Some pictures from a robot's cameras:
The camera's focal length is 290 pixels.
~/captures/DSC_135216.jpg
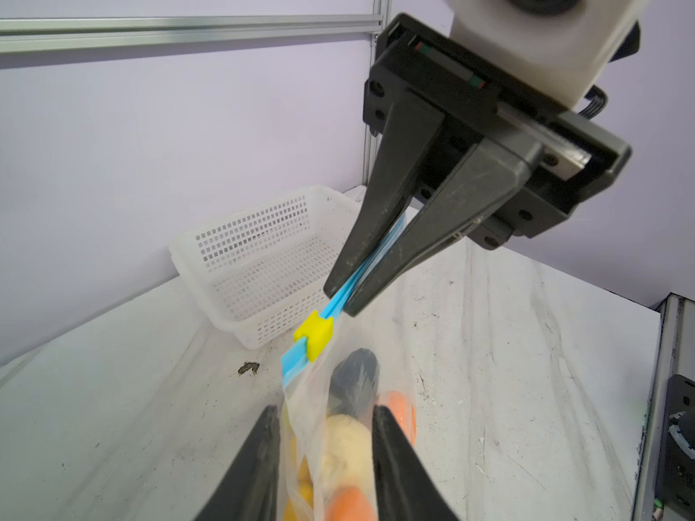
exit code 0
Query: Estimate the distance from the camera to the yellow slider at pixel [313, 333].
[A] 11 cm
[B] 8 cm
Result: A
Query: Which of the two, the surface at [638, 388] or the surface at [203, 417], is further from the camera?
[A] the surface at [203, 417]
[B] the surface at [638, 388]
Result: B
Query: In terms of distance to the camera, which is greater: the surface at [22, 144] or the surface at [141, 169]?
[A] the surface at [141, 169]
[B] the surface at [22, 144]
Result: A
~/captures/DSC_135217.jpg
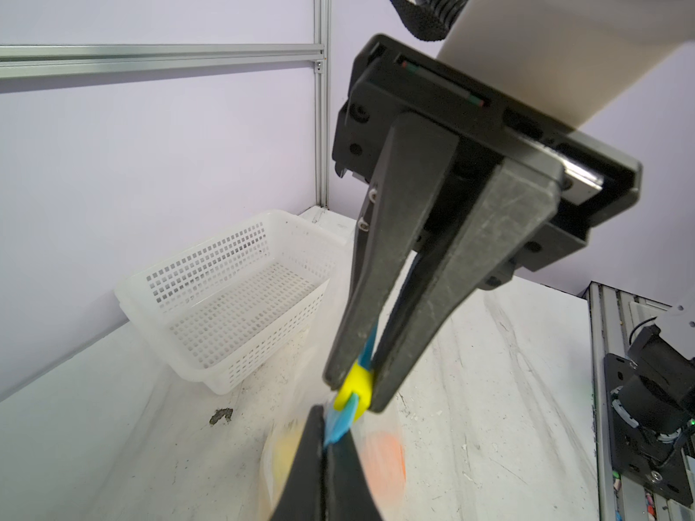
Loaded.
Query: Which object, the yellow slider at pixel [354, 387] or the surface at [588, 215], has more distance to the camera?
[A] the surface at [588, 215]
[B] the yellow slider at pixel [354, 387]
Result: A
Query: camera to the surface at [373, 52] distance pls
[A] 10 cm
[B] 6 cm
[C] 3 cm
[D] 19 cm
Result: A
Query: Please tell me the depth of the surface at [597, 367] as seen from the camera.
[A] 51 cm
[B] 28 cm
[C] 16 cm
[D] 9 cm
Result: A
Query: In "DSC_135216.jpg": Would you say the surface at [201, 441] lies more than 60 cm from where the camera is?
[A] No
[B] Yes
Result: A
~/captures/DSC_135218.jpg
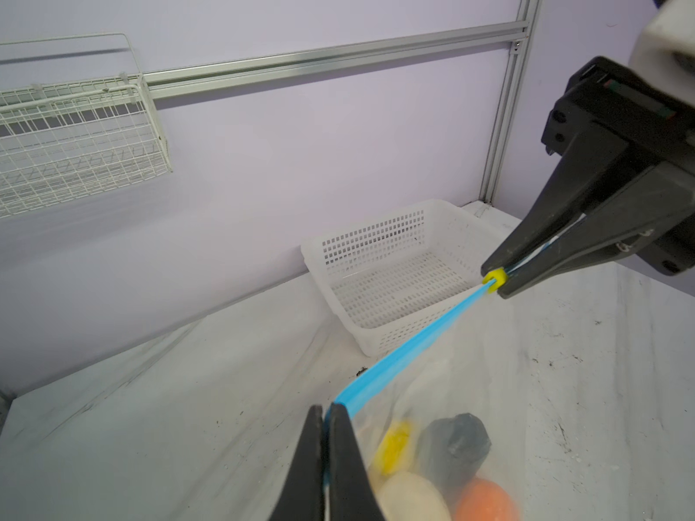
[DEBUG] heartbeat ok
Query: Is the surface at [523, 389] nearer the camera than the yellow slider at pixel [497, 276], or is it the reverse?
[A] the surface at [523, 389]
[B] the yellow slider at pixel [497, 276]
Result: B
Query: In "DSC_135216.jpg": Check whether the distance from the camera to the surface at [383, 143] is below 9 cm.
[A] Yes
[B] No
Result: B
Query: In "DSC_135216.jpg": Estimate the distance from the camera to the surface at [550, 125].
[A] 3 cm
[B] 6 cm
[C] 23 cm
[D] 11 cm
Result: D
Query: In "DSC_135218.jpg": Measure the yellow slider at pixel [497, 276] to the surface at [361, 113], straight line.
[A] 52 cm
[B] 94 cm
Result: A
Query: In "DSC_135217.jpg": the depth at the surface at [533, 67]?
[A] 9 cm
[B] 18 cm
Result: A
